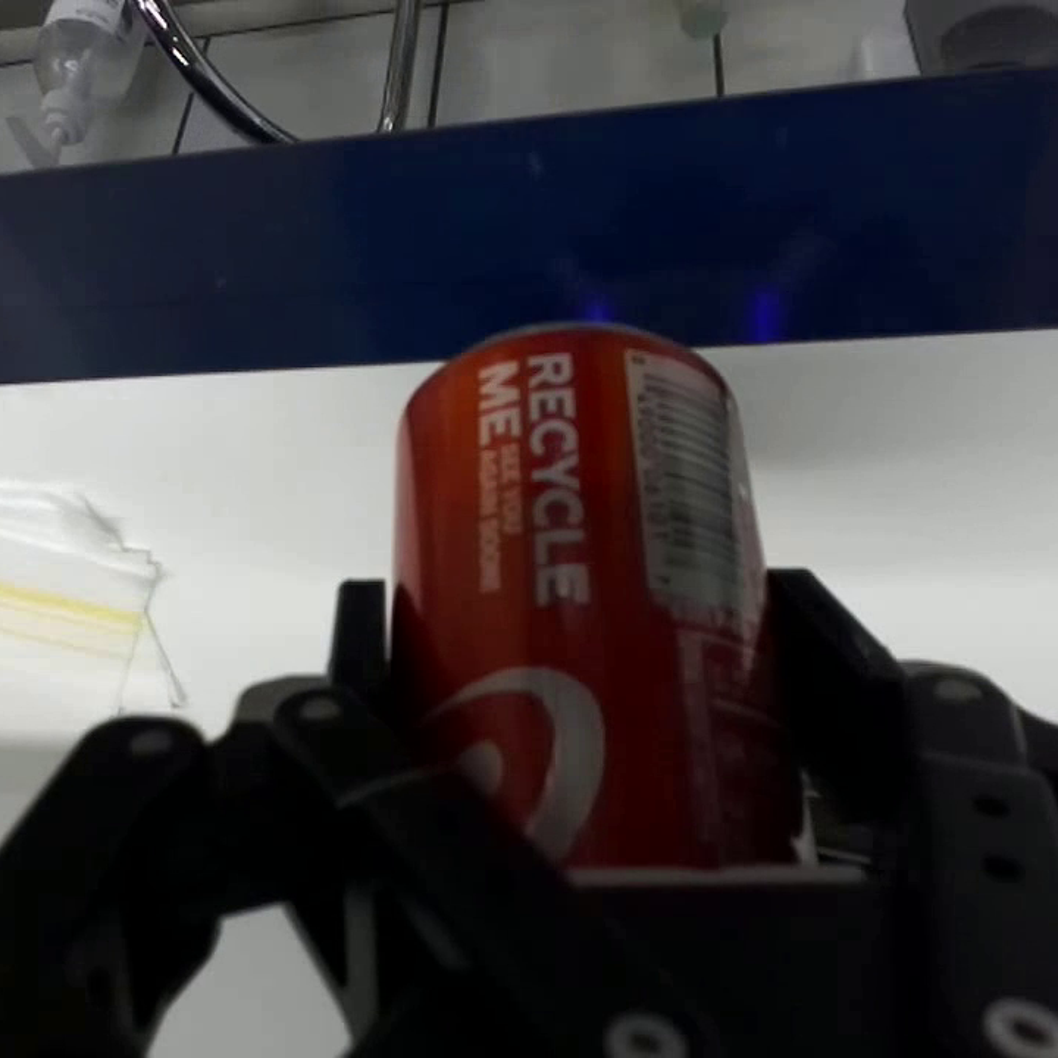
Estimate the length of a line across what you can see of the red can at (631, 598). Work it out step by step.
Real size ≈ 5.1 cm
Edge pixels: (393, 628), (765, 582)
Apparent size = sqrt((765 - 393)^2 + (628 - 582)^2) = 375 px
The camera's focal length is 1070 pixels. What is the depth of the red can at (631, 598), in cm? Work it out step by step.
Distance = focal length * real size / apparent size = 1070 * 5.1 / 375 = 14.6 cm
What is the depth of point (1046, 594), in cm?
27.3
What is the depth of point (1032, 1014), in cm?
7.0
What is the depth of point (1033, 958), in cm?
7.5
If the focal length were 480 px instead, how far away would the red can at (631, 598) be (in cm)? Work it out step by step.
Distance = focal length * real size / apparent size = 480 * 5.1 / 375 = 6.5 cm
